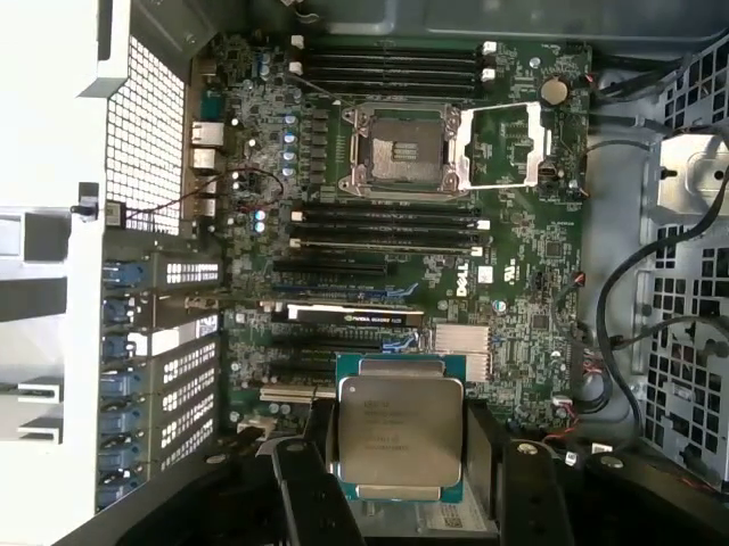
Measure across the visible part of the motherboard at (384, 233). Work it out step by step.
Physical size ~ 29.1 cm
Opposite edges: (218, 232), (580, 236)
Size in the image = sqrt((580 - 218)**2 + (236 - 232)**2) = 362 px
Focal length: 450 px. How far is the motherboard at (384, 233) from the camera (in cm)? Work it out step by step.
Distance = focal length * physical size / size in the image = 450 * 29.1 / 362 = 36.2 cm
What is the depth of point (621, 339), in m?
0.354
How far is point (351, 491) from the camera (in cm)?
15.9
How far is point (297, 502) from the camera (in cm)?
8.7
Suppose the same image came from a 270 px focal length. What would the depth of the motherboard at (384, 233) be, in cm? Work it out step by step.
Distance = focal length * physical size / size in the image = 270 * 29.1 / 362 = 21.7 cm
